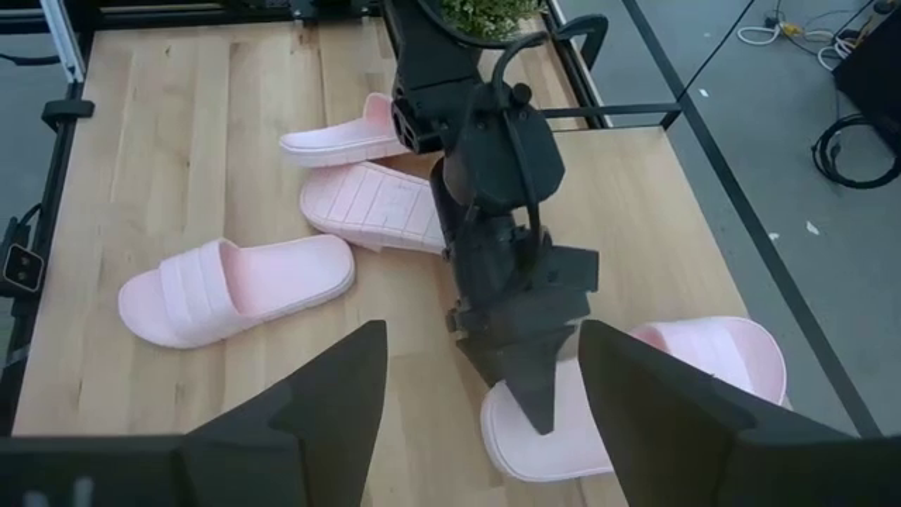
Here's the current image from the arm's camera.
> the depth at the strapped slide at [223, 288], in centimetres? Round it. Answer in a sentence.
The strapped slide at [223, 288] sits 47 centimetres from the camera.
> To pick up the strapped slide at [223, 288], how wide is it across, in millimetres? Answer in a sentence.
A gripper closing on the strapped slide at [223, 288] needs an opening of about 101 millimetres.
